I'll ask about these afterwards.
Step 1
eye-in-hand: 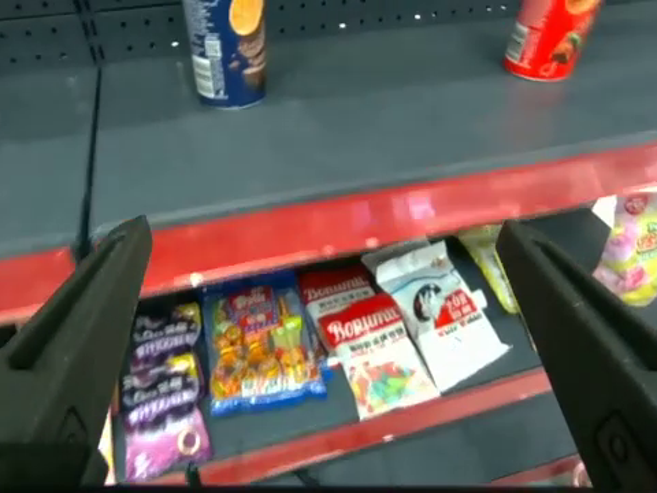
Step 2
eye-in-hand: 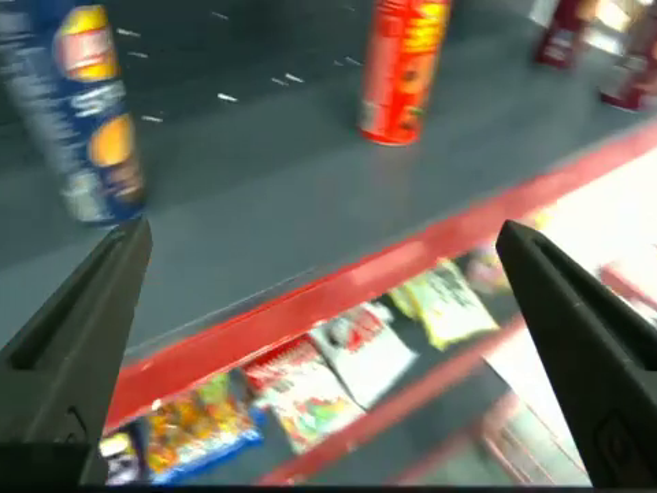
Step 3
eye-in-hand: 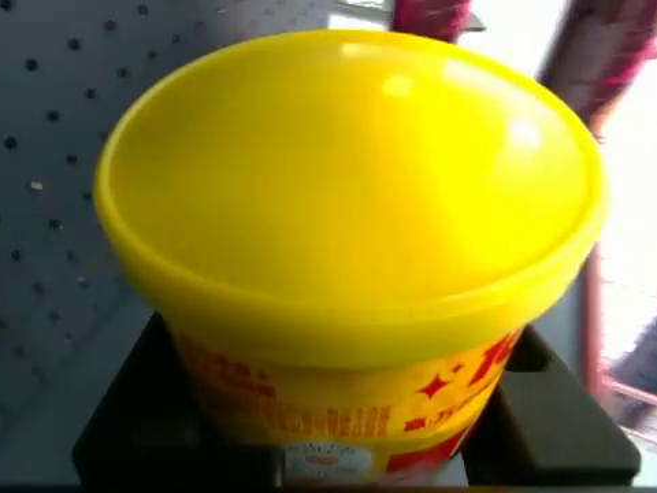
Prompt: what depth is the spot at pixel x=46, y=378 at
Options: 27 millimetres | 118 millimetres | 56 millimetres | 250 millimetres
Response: 250 millimetres

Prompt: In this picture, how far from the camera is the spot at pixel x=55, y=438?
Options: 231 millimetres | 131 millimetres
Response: 231 millimetres

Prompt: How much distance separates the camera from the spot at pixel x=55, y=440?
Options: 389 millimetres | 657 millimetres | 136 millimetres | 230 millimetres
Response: 230 millimetres

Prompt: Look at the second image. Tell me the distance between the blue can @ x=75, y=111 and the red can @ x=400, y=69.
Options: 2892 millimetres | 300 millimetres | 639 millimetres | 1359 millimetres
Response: 300 millimetres

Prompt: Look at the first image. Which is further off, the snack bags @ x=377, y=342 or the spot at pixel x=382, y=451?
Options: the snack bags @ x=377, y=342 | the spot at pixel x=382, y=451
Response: the spot at pixel x=382, y=451

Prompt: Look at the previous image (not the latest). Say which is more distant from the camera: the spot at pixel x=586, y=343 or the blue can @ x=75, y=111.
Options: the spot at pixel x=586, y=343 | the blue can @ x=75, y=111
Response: the blue can @ x=75, y=111

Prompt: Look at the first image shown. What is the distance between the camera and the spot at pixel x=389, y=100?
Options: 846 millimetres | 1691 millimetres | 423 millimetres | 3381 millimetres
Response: 423 millimetres

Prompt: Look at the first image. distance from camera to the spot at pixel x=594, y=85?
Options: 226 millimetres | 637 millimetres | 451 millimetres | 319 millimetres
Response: 451 millimetres

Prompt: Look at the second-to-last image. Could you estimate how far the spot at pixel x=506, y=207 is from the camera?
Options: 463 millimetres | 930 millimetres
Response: 463 millimetres

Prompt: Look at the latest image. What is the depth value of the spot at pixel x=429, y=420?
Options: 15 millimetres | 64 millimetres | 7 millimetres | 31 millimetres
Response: 64 millimetres

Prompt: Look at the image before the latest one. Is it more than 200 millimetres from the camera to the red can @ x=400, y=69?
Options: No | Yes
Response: Yes

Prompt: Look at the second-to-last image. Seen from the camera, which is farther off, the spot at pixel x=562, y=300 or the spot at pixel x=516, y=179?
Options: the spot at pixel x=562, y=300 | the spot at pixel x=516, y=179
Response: the spot at pixel x=516, y=179

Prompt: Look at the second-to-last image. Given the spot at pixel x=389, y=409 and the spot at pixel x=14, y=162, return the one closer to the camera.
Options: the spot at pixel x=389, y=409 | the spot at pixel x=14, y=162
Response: the spot at pixel x=14, y=162

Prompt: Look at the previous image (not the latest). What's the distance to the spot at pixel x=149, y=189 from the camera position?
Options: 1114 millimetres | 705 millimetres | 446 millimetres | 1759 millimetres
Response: 446 millimetres

